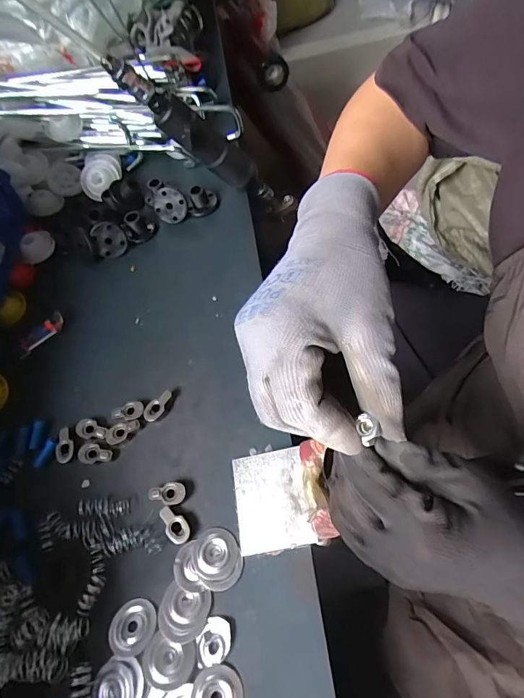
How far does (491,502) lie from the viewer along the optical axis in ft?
0.715

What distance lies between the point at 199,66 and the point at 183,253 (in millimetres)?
315

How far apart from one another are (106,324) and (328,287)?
33.1 centimetres

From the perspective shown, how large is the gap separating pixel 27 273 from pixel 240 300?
26.5 centimetres

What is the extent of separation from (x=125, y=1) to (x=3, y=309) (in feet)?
1.364

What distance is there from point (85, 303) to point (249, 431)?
9.77 inches

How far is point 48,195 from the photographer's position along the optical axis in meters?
0.537

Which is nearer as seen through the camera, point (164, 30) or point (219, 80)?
point (164, 30)

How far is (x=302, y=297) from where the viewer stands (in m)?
0.192

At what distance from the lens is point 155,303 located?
459mm

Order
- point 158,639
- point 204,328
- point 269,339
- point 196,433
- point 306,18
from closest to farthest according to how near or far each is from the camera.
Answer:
point 269,339, point 158,639, point 196,433, point 204,328, point 306,18

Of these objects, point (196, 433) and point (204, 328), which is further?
point (204, 328)

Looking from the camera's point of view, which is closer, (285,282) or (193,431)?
(285,282)

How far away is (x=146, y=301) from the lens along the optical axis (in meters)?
0.462

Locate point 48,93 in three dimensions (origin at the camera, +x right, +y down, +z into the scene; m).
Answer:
(-0.267, -0.321, 0.505)

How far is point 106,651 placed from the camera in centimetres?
31.6

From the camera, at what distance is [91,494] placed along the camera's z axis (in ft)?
1.225

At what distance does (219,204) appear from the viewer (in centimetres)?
50.4

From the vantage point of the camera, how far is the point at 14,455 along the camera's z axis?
39.6 cm

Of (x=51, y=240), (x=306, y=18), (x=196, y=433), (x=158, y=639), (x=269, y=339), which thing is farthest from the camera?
(x=306, y=18)

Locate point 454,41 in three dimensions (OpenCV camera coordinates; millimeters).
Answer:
(131, -210, 268)

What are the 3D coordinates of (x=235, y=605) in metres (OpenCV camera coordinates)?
(-0.020, 0.192, 0.320)

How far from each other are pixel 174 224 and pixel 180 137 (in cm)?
11.0
